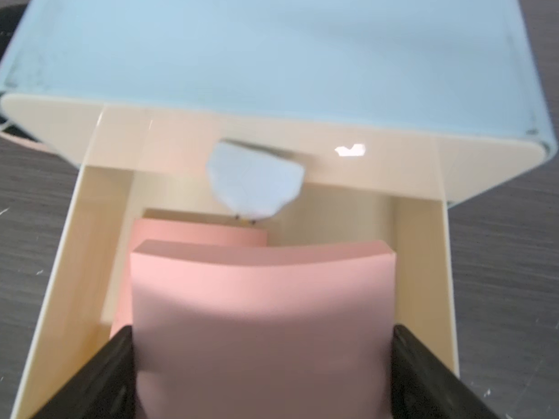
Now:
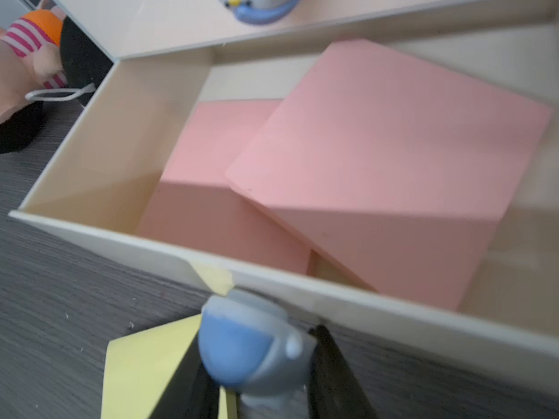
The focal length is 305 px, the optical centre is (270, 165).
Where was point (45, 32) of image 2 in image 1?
out of view
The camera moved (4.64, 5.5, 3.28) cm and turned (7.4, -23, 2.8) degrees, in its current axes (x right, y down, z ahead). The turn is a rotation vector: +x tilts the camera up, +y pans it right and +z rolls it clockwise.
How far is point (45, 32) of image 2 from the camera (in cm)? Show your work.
Match in image 1: out of view, so can't triangulate
Estimated depth ≈ 34.3 cm
